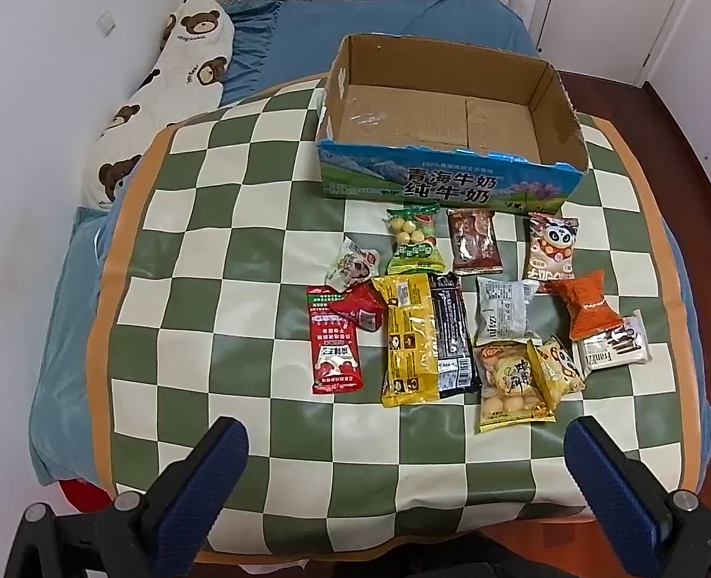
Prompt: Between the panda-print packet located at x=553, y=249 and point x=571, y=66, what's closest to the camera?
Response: The panda-print packet located at x=553, y=249

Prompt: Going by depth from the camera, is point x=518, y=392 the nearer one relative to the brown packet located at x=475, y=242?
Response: Yes

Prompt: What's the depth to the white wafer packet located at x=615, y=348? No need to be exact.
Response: ~0.38 m

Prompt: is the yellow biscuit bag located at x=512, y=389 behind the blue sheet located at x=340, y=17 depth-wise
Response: No

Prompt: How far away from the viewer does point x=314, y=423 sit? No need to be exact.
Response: ~0.40 m

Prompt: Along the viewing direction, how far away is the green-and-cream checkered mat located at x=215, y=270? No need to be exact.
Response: ~0.46 m

